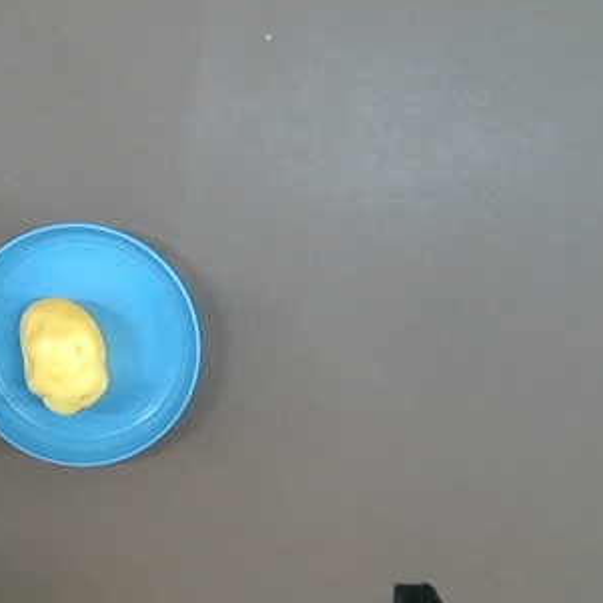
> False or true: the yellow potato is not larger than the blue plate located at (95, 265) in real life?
true
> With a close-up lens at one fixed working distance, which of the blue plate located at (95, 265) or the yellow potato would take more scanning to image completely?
the blue plate
